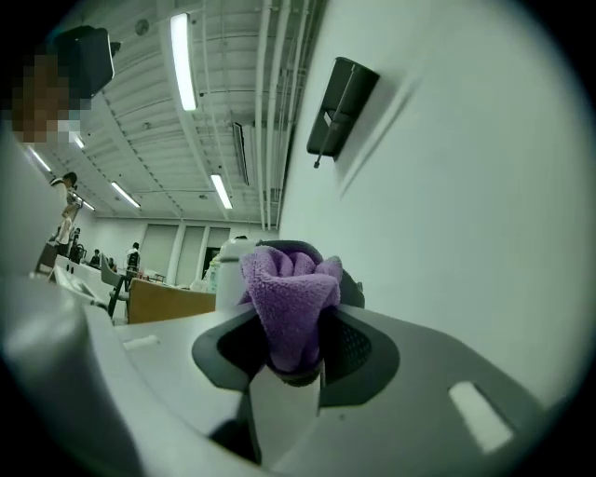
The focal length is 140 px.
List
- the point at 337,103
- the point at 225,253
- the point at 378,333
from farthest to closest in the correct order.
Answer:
the point at 337,103 > the point at 225,253 > the point at 378,333

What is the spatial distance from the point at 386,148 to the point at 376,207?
0.372ft

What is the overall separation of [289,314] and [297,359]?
4.1cm

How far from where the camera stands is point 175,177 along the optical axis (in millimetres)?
2596

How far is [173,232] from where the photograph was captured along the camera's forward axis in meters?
3.764

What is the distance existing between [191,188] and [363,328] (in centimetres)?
420.1

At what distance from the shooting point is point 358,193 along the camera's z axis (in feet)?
1.017

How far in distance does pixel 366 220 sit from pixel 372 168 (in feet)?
0.366

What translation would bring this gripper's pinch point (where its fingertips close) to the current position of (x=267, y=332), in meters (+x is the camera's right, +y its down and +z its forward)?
(-0.011, 0.010, -0.031)

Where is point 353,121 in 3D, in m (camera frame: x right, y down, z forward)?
(0.153, -0.299, 0.308)

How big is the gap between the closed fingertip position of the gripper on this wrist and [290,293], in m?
0.036

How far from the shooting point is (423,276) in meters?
0.145

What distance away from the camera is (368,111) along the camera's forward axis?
0.245m

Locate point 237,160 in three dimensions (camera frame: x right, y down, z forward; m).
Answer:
(-1.186, -1.402, 2.478)

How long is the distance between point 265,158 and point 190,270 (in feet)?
12.708

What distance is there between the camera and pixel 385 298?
8.29 inches

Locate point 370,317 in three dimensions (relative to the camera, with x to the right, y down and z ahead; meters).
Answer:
(0.042, 0.049, 0.068)

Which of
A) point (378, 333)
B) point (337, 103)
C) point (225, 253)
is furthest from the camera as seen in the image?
point (337, 103)

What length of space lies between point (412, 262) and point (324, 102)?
0.401 m

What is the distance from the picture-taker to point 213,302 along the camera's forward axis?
439 mm

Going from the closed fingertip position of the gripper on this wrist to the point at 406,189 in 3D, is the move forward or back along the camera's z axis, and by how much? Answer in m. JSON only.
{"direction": "forward", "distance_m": 0.072}

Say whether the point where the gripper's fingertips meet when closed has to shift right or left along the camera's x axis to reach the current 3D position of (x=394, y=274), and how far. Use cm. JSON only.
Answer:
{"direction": "right", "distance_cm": 16.6}

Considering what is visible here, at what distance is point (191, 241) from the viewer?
12.838ft

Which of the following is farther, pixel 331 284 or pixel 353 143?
pixel 353 143

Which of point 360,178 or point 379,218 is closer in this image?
point 379,218

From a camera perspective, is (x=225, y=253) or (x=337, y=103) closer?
(x=225, y=253)

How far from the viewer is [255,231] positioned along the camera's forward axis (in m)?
4.481
